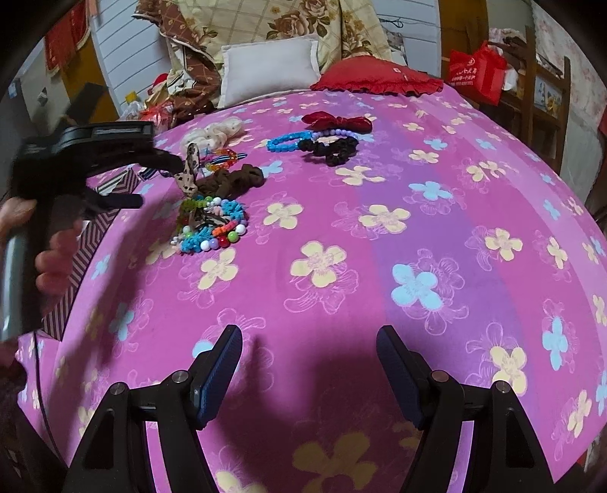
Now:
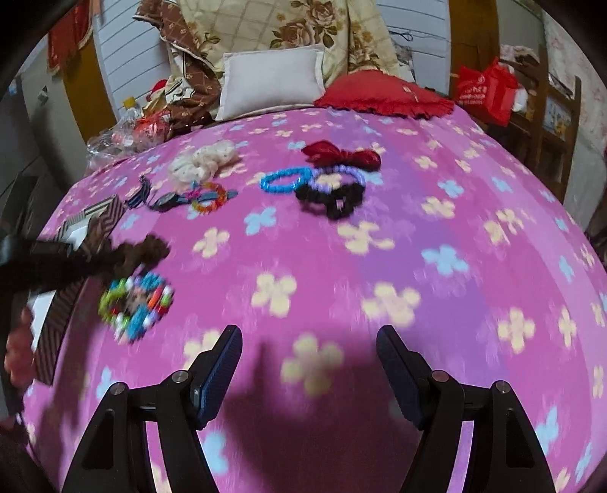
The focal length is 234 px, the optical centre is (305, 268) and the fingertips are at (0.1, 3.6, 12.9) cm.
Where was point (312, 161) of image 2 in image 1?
[312, 127]
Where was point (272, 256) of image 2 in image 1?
[280, 191]
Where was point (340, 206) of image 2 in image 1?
[337, 156]
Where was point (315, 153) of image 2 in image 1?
[314, 120]
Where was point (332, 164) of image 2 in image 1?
[329, 129]
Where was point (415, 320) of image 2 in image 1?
[407, 229]
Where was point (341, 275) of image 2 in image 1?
[340, 200]
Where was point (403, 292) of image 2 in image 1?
[395, 210]
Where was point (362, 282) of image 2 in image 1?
[359, 205]
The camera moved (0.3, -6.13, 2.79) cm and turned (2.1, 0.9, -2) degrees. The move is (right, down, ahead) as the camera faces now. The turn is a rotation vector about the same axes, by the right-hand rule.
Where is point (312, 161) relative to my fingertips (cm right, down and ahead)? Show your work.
In image 1: (312, 127)
Lens distortion: too large to triangulate
Depth ~ 29.6 cm
Right of the camera ~ 1.0 cm
Down from the camera ~ -14.7 cm
Offset = (right, down, depth) - fingertips = (1.0, -14.7, 29.6) - (0.1, 3.6, 12.9) = (0.9, -18.3, 16.7) cm
Between the fingers? no
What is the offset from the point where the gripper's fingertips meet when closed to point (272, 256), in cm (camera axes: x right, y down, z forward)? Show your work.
In image 1: (280, 191)
Lens distortion: small
With the camera's turn undone = (280, 191) rotated by (-2.1, -0.9, 2) degrees = (279, 199)
Shift in y = 199 - 256 = -57 px
Pixels from centre = 199 - 268 = -69 px
Depth = (focal length * move down - pixels from centre * move ahead) / shift = (234 * (-6.13) - (-69) * 2.79) / (-57) = (-1434.42 - (-192.51)) / (-57) = -1241.91 / (-57) = 21.8 cm
Right of the camera = (x - centre x) * depth / focal length = (272 - 305) * 21.8 / 234 = -3.1 cm
Down from the camera = (y - centre y) * depth / focal length = (256 - 268) * 21.8 / 234 = -1.1 cm
Offset = (right, down, depth) - fingertips = (-3.1, -1.1, 21.8) - (0.1, 3.6, 12.9) = (-3.2, -4.7, 8.9) cm
Between the fingers? no
